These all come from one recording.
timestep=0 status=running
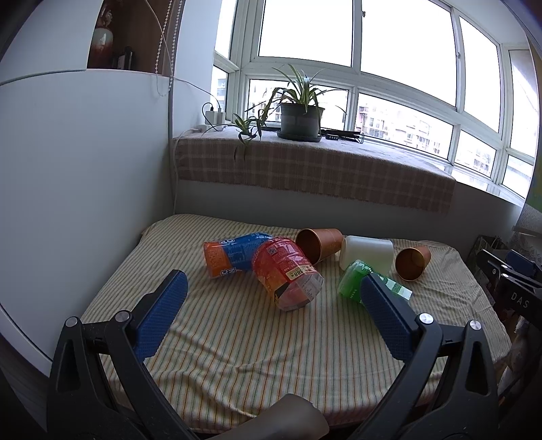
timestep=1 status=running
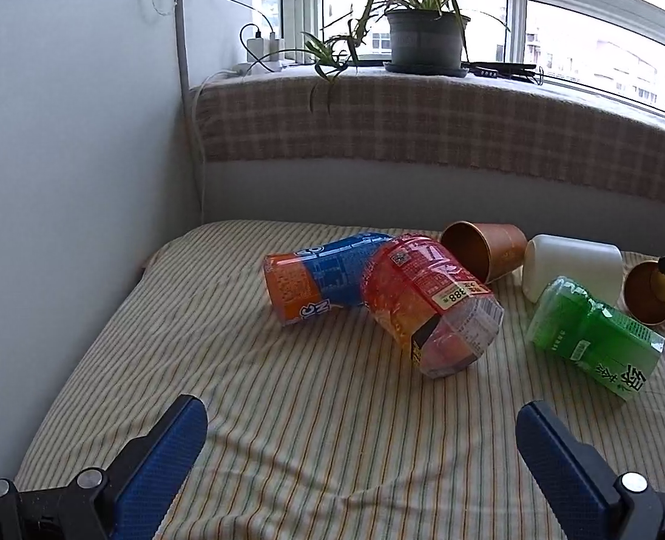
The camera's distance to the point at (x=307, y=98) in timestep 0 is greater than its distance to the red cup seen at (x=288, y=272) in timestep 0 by 286 millimeters.
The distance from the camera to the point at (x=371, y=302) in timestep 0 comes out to 91 millimeters.
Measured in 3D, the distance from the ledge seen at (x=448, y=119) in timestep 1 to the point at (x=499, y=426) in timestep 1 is 426 millimeters.
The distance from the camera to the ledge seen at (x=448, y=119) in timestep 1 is 494 millimeters.
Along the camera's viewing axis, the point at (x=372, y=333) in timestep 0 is 256 millimeters out.
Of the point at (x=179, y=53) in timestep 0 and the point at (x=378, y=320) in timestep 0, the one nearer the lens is the point at (x=378, y=320) in timestep 0.
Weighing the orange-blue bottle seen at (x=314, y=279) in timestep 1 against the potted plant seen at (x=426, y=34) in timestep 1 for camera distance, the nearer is the orange-blue bottle.
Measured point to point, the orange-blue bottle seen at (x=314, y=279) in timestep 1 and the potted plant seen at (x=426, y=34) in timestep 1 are 471 millimeters apart.
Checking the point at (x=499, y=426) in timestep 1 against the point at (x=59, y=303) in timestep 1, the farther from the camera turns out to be the point at (x=59, y=303) in timestep 1.
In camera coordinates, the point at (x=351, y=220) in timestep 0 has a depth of 599 millimeters.
